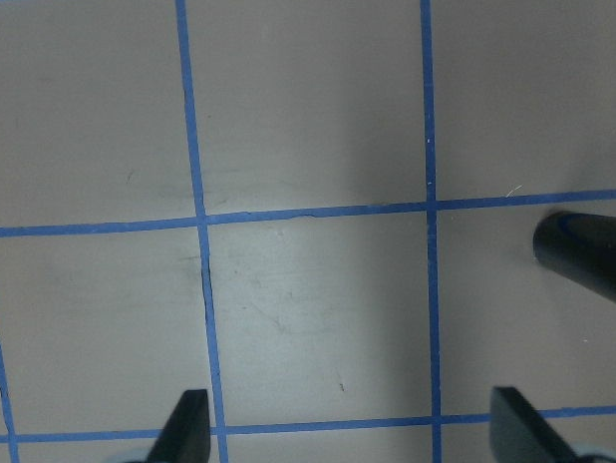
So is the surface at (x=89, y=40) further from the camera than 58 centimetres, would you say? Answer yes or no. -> no
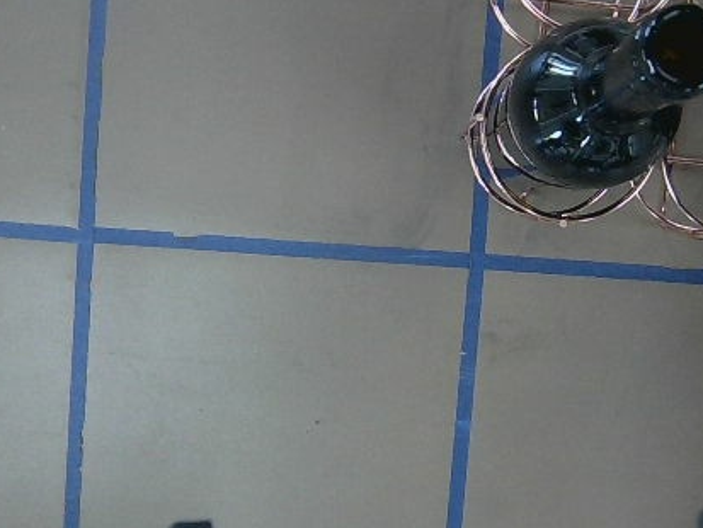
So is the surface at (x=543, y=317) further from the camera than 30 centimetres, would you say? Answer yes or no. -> yes
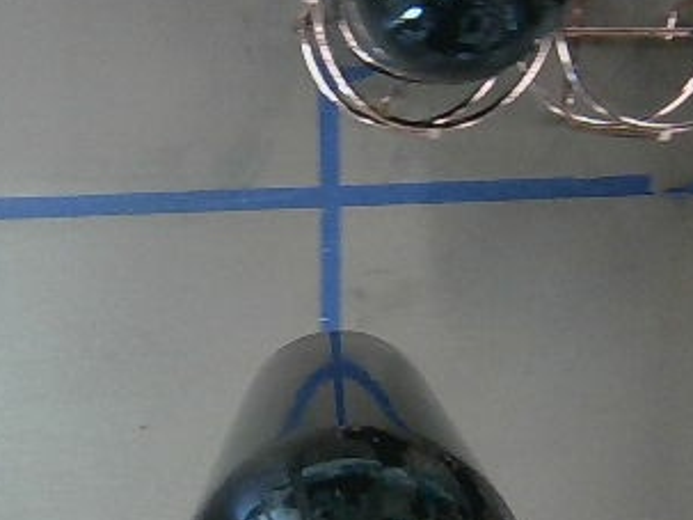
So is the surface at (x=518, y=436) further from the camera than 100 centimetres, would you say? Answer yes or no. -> no
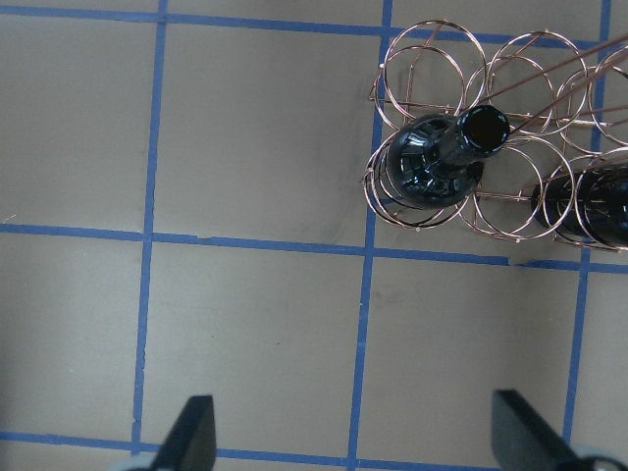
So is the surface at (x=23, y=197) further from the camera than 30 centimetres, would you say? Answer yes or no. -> yes
